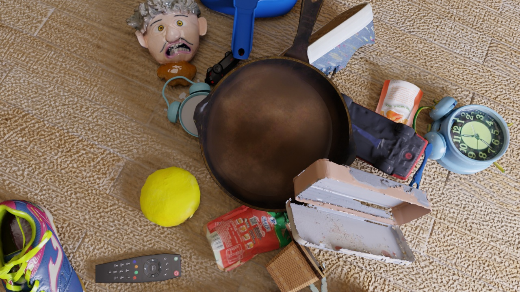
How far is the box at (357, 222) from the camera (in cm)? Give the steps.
Endpoints: (298, 174), (426, 214)
Physical span ≈ 19.1 cm
Span in pixels = √((426 − 298)² + (214 − 174)²) = 134 px
Focal length ≈ 370 px
Depth = focal length × physical span ÷ span in pixels = 370 × 19.1 ÷ 134 = 52.7 cm
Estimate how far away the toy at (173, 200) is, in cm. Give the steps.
Endpoints: (139, 197), (200, 197)
Physical span ≈ 9.4 cm
Span in pixels = 200 − 139 = 61 px
Depth = focal length × physical span ÷ span in pixels = 370 × 9.4 ÷ 61 = 57.0 cm
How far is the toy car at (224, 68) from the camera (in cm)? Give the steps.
Endpoints: (205, 82), (233, 56)
Physical span ≈ 6.6 cm
Span in pixels = √((233 − 205)² + (82 − 56)²) = 38 px
Depth = focal length × physical span ÷ span in pixels = 370 × 6.6 ÷ 38 = 64.3 cm
